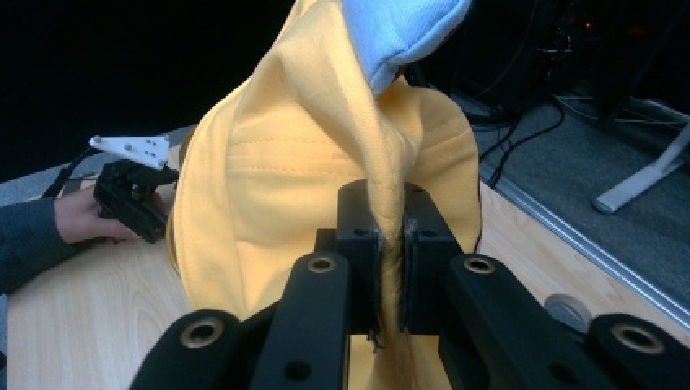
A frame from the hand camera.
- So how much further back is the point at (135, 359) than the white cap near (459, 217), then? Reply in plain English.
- There isn't a white cap in this view.
